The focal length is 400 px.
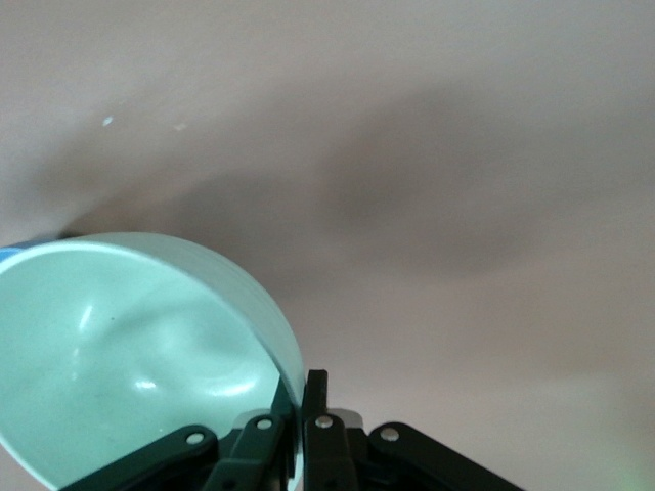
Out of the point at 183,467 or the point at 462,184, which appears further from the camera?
the point at 462,184

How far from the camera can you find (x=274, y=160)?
28.8cm

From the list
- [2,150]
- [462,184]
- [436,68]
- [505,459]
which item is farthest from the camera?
[505,459]

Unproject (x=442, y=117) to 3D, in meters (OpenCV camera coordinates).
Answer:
(0.073, -0.084, 0.254)

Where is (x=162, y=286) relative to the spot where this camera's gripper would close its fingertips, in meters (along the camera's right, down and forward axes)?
(-0.064, -0.042, 0.012)

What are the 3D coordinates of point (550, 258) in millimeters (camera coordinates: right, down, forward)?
(160, 8, 286)

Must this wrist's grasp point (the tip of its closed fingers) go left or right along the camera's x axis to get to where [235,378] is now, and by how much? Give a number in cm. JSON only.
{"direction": "left", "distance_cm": 3.5}

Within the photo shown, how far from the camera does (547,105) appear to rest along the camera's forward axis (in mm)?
240

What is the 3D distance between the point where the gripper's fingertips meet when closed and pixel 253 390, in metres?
0.038

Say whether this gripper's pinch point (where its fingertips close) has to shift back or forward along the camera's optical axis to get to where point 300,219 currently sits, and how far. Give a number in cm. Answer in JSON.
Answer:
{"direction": "forward", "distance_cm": 14.3}

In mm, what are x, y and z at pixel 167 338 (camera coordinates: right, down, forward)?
(-77, 43, 188)

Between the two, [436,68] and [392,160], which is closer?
[436,68]

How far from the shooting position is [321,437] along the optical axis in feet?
0.360

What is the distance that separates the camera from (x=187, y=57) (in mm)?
265

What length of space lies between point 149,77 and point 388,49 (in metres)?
0.166

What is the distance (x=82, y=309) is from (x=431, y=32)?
23.5 centimetres

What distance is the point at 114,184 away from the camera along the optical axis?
0.321 metres

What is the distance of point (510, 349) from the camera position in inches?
12.90

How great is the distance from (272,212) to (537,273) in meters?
0.205

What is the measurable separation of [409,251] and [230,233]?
14.4 centimetres

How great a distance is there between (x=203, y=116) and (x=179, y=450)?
0.237 metres

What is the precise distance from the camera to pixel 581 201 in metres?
0.263

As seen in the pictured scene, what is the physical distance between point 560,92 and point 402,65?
9.6 cm

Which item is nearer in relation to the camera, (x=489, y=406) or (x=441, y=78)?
(x=441, y=78)

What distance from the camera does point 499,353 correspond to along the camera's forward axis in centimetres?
33.1

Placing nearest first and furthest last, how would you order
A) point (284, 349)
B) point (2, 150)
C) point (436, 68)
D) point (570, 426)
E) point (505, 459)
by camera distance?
point (284, 349), point (436, 68), point (2, 150), point (570, 426), point (505, 459)

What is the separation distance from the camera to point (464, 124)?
25.4 cm
